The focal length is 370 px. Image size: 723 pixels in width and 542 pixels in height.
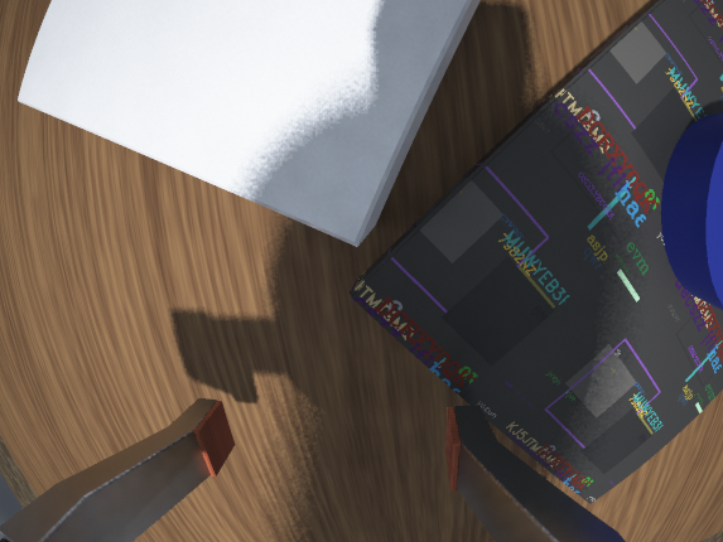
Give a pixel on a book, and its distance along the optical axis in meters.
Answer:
[583, 247], 0.080 meters

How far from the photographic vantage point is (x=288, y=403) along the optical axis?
0.388 feet

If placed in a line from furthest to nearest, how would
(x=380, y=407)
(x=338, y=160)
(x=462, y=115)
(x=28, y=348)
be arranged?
(x=28, y=348) > (x=380, y=407) > (x=462, y=115) > (x=338, y=160)

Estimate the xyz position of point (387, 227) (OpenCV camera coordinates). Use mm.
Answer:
(7, -12, 99)

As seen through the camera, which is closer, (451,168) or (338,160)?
(338,160)

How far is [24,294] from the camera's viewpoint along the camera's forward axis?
13.1 cm

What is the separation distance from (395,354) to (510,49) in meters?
0.095

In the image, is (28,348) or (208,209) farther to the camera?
(28,348)

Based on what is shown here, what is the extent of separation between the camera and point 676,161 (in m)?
0.067

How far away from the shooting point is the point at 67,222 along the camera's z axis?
11.5 centimetres

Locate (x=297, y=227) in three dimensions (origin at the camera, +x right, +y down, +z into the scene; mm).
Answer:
(-18, -12, 103)

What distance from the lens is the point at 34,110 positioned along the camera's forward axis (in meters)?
0.106

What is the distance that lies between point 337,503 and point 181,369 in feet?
0.265

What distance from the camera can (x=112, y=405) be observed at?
0.135m

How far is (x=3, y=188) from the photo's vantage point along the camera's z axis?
11.9cm

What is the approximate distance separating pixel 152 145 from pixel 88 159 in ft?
0.234

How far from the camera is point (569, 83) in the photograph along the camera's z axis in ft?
0.236
